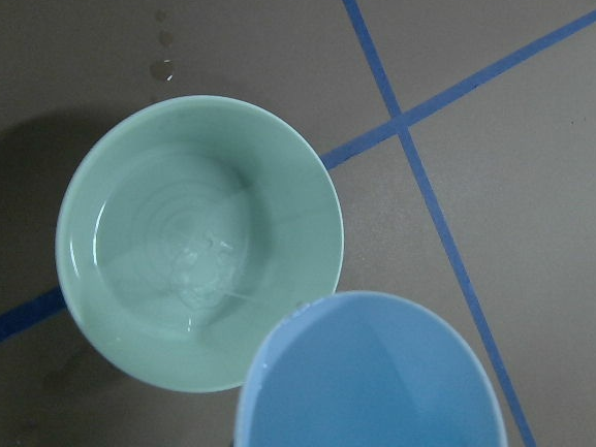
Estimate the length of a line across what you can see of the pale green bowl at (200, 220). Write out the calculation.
Real span: about 11.8 cm
Opposite edges: (91, 341), (297, 134)
Span in the image = sqrt((297 - 91)^2 + (341 - 134)^2) = 292 px
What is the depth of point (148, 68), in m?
0.232
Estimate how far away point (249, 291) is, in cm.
24.3
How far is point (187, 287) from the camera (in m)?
0.230
